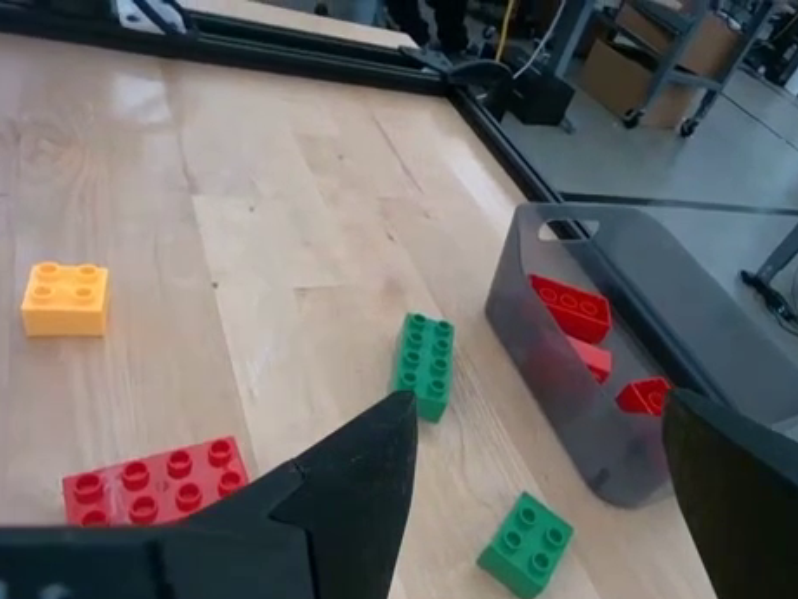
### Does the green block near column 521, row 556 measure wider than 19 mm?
Yes.

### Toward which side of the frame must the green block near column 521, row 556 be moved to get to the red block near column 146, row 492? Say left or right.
Left.

